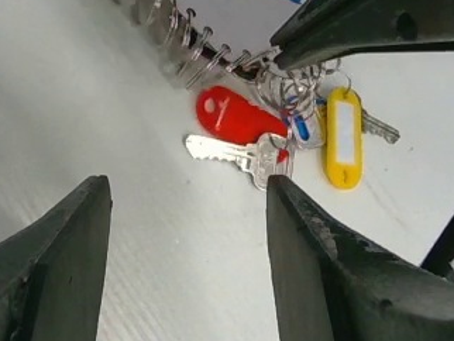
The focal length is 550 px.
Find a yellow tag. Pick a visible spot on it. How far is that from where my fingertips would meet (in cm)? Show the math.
Where the fingertips would meet: pixel (185, 187), depth ≈ 14.9 cm
Yellow tag: pixel (344, 103), depth ≈ 26.4 cm
Forward = object depth - fingertip depth = 26.4 - 14.9 = 11.5 cm
Right of the fingertips ≈ 7.4 cm
Down from the fingertips ≈ -2.5 cm
Distance = √(forward² + right² + down²) = √(11.5² + 7.4² + (-2.5)²) = 13.9 cm
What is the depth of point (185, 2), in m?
0.223
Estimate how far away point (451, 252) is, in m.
0.288
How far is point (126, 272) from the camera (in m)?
0.193
